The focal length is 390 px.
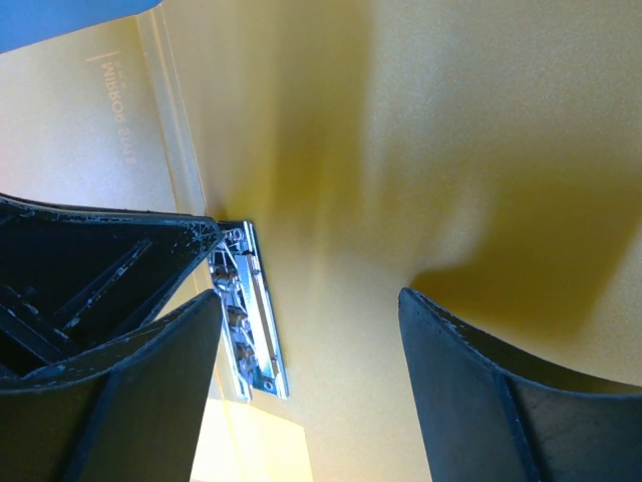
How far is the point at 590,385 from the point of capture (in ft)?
0.216

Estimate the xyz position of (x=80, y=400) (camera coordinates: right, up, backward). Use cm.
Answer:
(-3.7, -2.4, -5.9)

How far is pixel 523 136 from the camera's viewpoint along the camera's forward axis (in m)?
0.110

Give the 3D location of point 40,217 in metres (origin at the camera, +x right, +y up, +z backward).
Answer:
(-0.097, 0.009, -0.134)

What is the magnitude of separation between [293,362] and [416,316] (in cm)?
9.2

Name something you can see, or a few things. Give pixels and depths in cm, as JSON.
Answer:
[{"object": "clip", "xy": [246, 321], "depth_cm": 20.9}]

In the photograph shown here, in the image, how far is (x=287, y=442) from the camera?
0.224 metres

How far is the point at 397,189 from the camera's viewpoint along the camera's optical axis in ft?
0.452

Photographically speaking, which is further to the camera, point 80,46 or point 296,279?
point 80,46

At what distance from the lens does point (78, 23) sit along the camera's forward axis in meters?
0.222

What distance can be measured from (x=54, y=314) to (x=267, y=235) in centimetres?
8.8

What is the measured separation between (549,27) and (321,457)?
0.210 m

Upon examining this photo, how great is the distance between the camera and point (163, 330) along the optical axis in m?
0.100

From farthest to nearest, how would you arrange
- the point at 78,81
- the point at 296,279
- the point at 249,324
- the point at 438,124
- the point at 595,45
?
the point at 78,81
the point at 249,324
the point at 296,279
the point at 438,124
the point at 595,45

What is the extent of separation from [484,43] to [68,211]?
0.485ft

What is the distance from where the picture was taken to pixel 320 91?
5.67 inches

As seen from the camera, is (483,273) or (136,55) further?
(136,55)

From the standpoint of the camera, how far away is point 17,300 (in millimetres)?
127
